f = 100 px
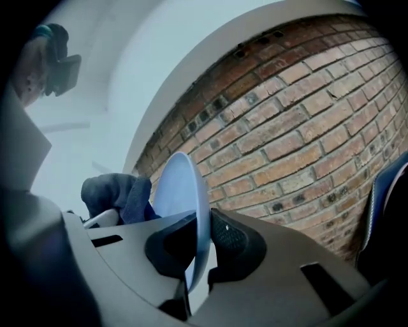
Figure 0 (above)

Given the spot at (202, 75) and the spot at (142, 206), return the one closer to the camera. spot at (142, 206)
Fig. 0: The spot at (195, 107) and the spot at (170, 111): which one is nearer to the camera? spot at (195, 107)
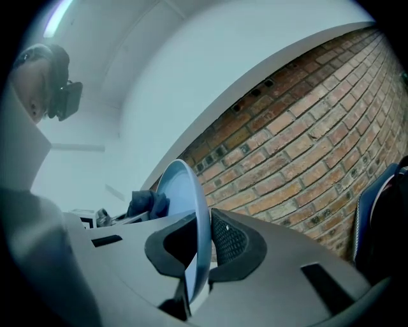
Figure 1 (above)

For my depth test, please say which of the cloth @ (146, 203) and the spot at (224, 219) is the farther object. cloth @ (146, 203)
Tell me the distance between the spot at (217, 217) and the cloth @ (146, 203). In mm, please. 183
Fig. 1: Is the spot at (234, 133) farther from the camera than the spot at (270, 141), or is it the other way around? spot at (234, 133)
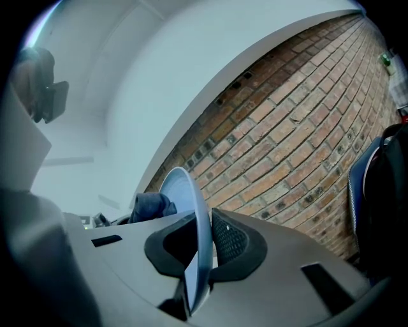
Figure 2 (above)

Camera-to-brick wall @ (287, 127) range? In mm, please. 294
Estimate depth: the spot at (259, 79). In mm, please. 314
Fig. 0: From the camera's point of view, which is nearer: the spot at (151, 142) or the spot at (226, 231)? spot at (226, 231)
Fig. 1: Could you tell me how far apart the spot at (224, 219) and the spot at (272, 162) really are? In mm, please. 345
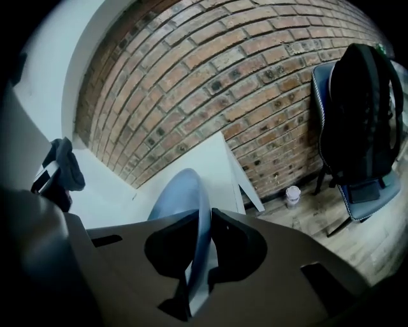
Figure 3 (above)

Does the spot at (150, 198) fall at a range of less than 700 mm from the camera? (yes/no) yes
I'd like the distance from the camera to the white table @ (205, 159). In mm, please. 325
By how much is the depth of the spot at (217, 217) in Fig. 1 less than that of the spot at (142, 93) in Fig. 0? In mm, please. 198
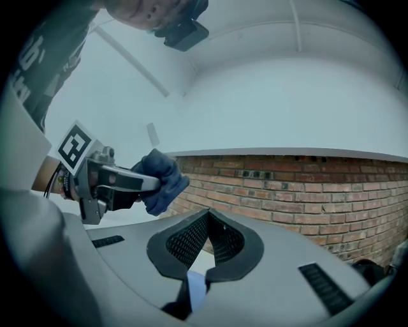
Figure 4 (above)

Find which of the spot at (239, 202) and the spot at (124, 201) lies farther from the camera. spot at (239, 202)
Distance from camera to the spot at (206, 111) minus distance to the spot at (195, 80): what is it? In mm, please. -522
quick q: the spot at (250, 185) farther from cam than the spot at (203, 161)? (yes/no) no
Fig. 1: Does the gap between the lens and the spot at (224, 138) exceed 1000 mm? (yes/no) no
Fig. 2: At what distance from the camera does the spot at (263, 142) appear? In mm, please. 344
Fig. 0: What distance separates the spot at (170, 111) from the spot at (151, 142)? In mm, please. 246
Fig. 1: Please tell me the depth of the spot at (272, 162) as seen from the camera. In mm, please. 325
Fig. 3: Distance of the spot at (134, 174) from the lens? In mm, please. 576
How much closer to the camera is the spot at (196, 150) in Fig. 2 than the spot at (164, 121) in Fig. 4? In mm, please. 535
